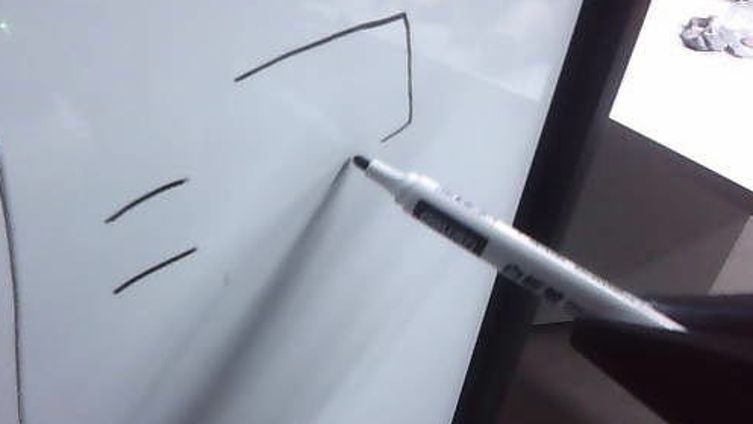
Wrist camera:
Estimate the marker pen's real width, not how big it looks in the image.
1.5 cm wide.

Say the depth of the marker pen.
The marker pen sits about 23.3 cm away.

